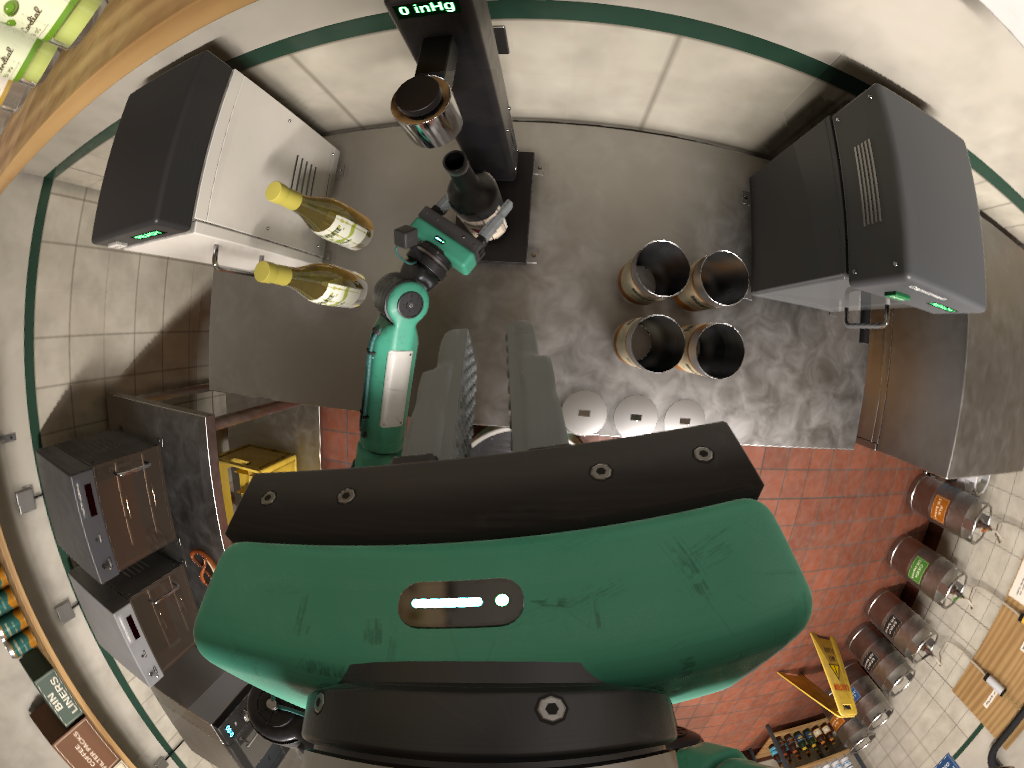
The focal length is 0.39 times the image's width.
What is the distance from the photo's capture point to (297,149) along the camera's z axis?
584 millimetres

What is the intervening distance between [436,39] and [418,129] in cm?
11.0

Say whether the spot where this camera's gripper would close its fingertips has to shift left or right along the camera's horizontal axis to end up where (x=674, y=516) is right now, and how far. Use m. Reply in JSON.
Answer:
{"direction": "right", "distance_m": 0.036}

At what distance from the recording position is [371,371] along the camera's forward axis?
580mm

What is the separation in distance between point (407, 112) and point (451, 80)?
7.6cm

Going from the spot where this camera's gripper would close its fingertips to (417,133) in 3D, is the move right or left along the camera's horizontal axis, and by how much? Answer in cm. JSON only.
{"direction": "left", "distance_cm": 7.5}

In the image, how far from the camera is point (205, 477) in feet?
2.832

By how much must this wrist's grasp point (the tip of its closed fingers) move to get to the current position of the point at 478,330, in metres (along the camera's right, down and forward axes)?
(-0.054, -0.085, 0.585)

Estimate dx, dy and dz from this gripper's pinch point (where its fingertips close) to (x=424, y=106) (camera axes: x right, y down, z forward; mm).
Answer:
(-63, -212, 106)

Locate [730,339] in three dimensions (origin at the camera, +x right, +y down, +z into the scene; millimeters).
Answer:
(349, -71, 574)

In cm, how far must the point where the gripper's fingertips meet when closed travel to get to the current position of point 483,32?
35.8

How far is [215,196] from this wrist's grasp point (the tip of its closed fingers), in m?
0.554

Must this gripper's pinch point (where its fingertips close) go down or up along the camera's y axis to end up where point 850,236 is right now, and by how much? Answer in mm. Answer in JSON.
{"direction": "up", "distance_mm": 180}

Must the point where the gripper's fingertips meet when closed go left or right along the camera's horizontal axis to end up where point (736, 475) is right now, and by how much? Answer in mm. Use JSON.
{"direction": "right", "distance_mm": 50}

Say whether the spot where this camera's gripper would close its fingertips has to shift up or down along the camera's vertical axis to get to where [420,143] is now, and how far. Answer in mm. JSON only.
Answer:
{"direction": "up", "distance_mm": 208}

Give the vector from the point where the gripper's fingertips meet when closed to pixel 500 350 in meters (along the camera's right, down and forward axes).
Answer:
(-0.013, -0.047, 0.585)

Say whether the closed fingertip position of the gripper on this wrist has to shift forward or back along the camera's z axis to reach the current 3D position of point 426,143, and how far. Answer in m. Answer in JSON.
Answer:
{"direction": "forward", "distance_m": 0.156}

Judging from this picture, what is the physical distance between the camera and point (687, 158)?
26.32 inches

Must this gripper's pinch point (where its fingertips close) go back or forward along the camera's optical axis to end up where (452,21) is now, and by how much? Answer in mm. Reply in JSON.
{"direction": "forward", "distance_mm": 95}

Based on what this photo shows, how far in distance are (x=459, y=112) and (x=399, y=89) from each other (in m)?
0.062
